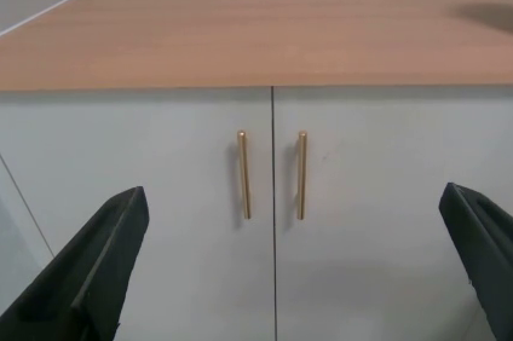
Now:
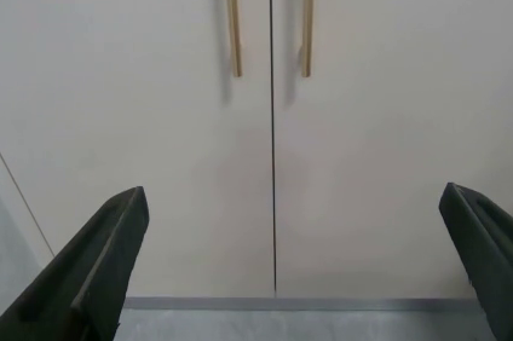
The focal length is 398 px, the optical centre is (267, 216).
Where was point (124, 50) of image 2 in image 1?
[158, 196]
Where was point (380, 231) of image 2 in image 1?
[363, 312]
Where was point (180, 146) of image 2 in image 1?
[200, 256]
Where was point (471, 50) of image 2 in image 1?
[428, 198]
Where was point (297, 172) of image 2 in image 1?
[293, 272]
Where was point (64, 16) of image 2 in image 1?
[113, 175]
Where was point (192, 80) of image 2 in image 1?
[211, 215]
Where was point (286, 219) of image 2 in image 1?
[285, 303]
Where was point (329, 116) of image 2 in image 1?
[319, 238]
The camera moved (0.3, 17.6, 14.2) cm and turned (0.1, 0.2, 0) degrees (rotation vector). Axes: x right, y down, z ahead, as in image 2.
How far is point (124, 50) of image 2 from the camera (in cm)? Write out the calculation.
Match in image 1: (158, 196)
Lens distortion: small
Corrected for the turn = (158, 196) rotated by (-0.1, -0.2, 0) degrees = (157, 197)
Shift in y = 197 - 50 = 147 px
Pixels from centre = 197 - 216 = -19 px
Depth = (focal length * move down - pixels from centre * move ahead) / shift = (398 * 17.6 - (-19) * 14.2) / 147 = (7004.8 - (-269.8)) / 147 = 7274.6 / 147 = 49.5 cm
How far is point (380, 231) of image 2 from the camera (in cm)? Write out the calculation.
Match in image 1: (363, 312)
Lens distortion: small
Corrected for the turn = (363, 312) rotated by (-0.1, -0.2, 0) degrees = (362, 313)
Shift in y = 313 - 231 = 82 px
Pixels from centre = 313 - 216 = 97 px
Depth = (focal length * move down - pixels from centre * move ahead) / shift = (398 * 17.6 - 97 * 14.2) / 82 = (7004.8 - 1377.4) / 82 = 5627.4 / 82 = 68.6 cm
